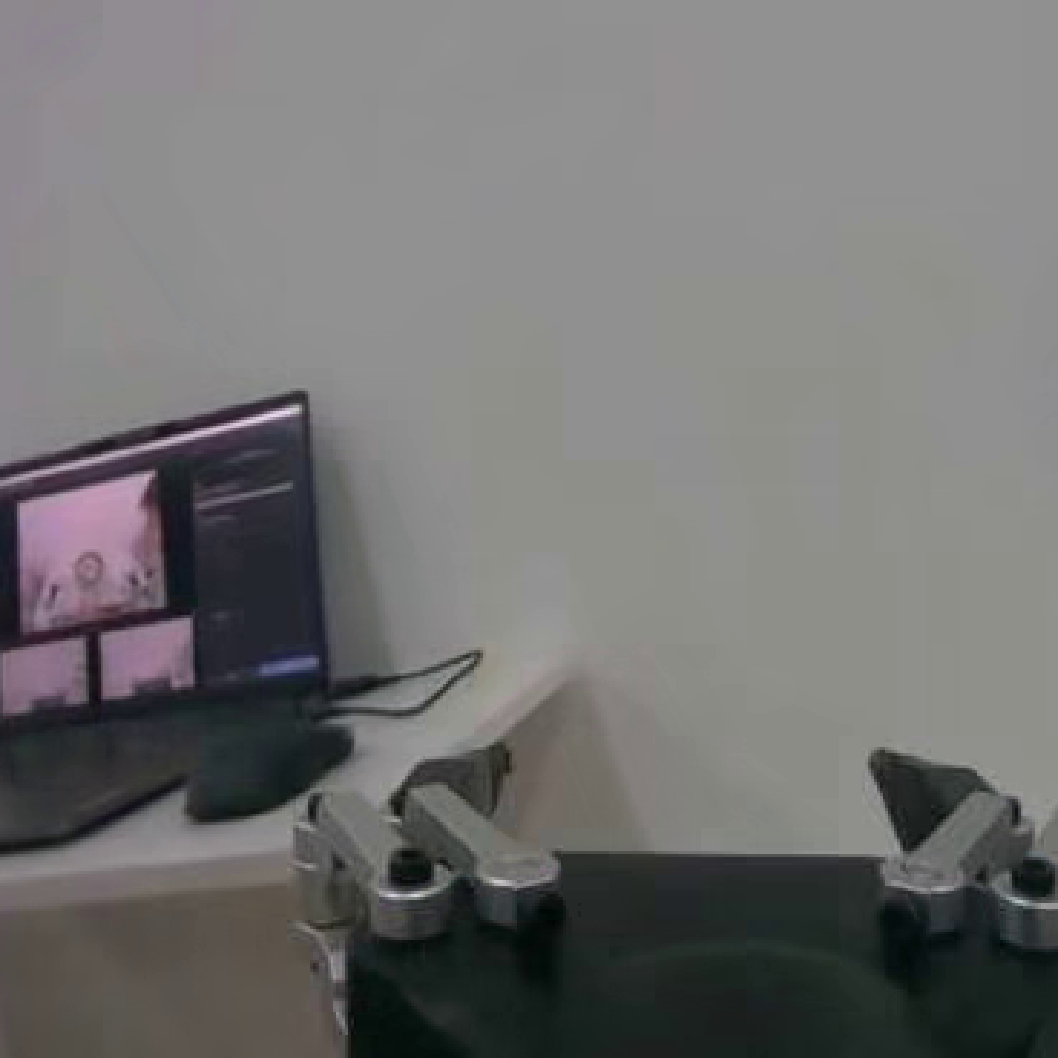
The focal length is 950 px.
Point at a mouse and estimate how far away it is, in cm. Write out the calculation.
Pixel: (263, 766)
Endpoints: (188, 787), (353, 746)
Size in pixels = √((353 - 188)² + (787 - 746)²) = 170 px
Actual size ≈ 9.0 cm
Depth = focal length · actual size / size in pixels = 950 · 9.0 / 170 = 50.3 cm
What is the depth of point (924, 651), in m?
0.691
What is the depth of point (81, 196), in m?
0.808
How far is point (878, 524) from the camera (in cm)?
68.9
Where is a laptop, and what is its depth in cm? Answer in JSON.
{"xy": [148, 530], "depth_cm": 78.0}
